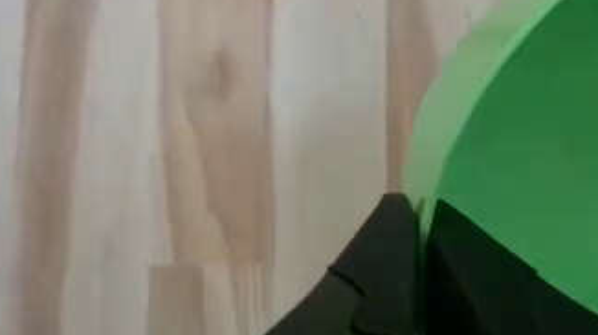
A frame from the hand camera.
The spot at pixel (x=131, y=54) from the spot at pixel (x=378, y=229), distance? In millimetres, please.
=> 154 millimetres
What's the 3D distance the spot at pixel (x=259, y=101) to the spot at pixel (x=90, y=88)? In millimetres, please.
=> 59 millimetres
which is deeper the spot at pixel (x=294, y=52) or the spot at pixel (x=378, y=229)
=> the spot at pixel (x=294, y=52)
